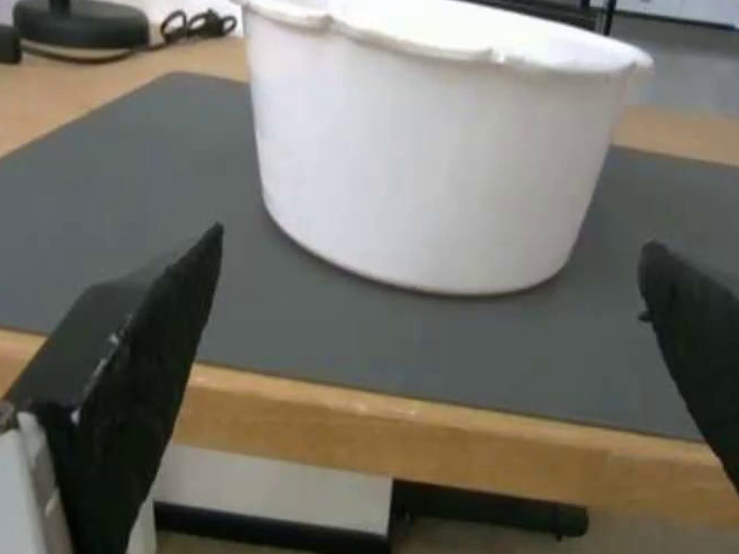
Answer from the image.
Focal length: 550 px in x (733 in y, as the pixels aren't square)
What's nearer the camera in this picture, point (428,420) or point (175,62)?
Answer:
Point (428,420).
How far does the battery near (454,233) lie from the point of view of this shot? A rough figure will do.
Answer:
Battery not visible.
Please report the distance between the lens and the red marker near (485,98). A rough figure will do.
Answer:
Not found.
